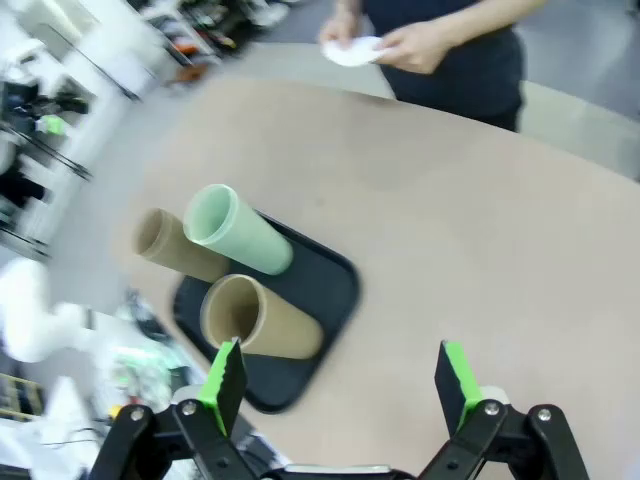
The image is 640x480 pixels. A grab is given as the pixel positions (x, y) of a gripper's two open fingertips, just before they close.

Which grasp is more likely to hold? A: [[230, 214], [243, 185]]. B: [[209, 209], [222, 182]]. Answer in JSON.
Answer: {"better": "A", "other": "finger_hits_object"}

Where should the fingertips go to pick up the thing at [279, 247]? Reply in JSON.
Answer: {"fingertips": [[216, 256], [249, 199]]}

